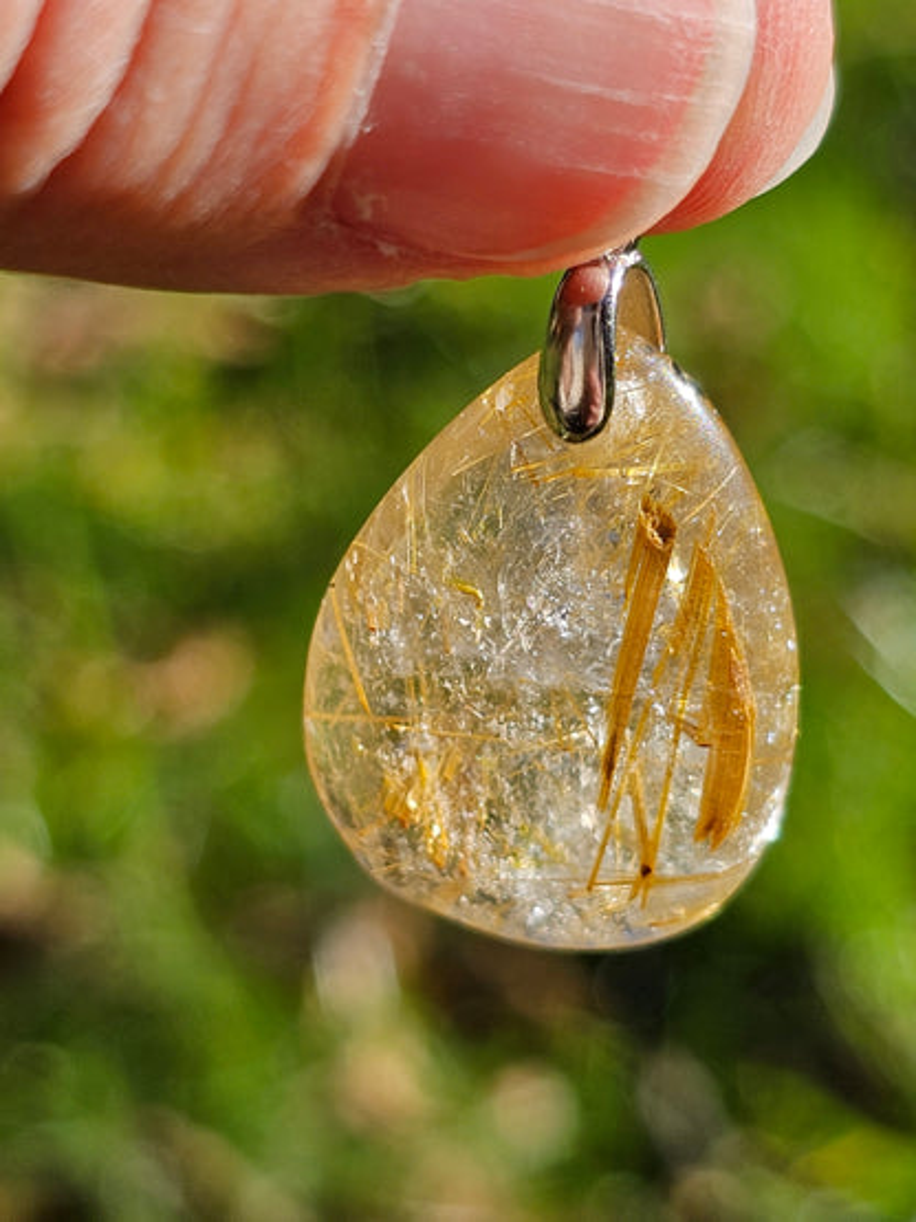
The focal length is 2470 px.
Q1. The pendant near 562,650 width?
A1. 0.018 metres

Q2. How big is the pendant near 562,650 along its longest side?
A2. 0.025 metres

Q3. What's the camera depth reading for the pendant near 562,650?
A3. 0.090 metres

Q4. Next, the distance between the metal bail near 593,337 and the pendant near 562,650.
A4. 0.011 metres

